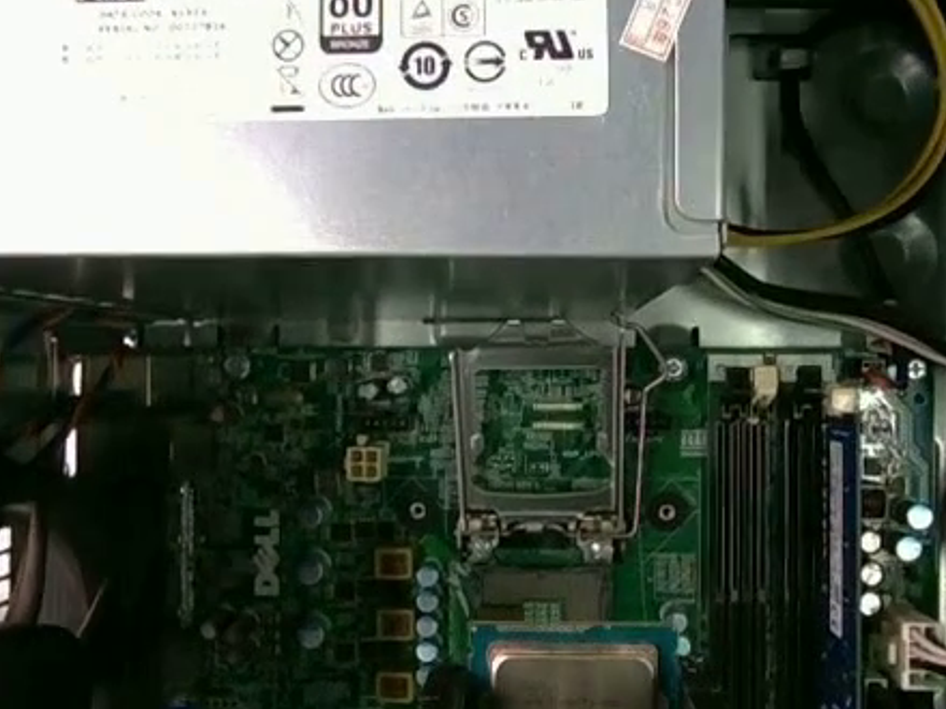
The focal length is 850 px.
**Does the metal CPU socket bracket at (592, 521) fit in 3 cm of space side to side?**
No.

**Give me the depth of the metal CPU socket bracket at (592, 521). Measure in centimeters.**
25.4

